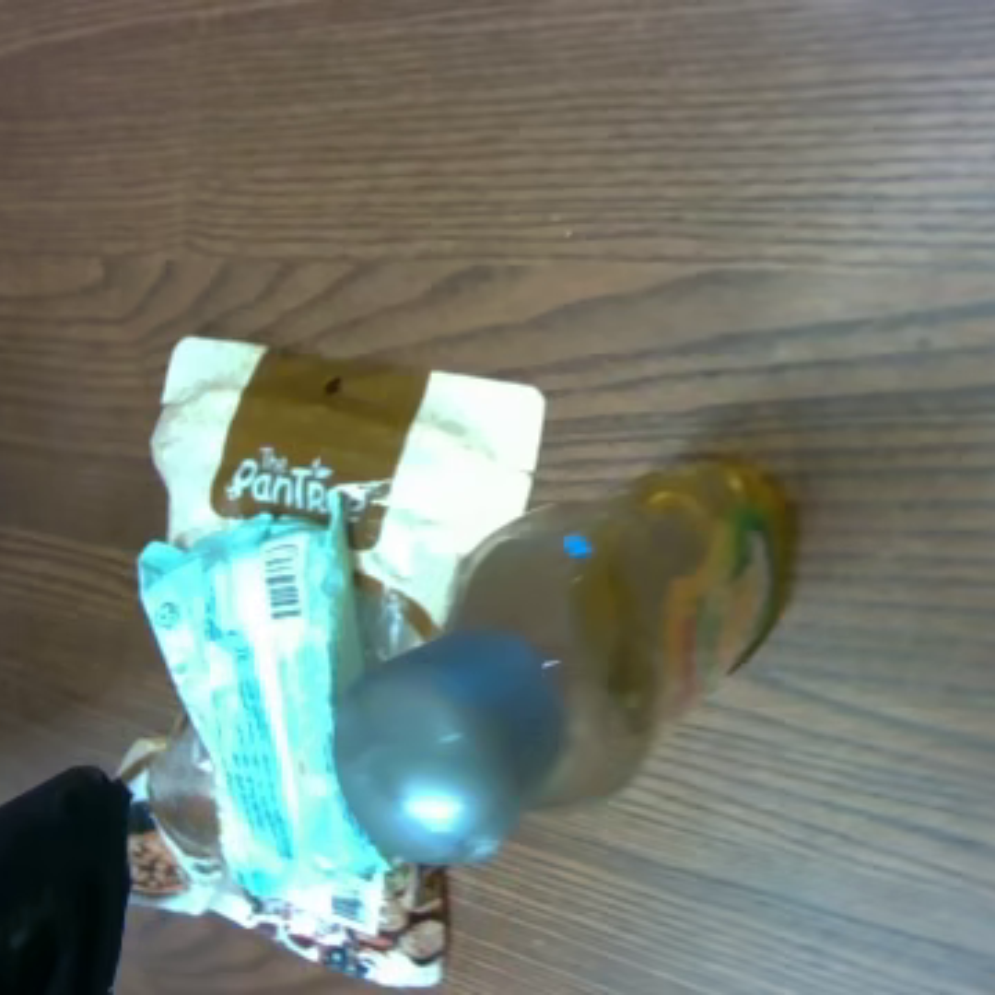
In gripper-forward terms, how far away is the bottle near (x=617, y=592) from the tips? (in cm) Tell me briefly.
7.1 cm more.
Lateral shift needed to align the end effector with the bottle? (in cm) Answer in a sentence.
It's 0.3 cm right.
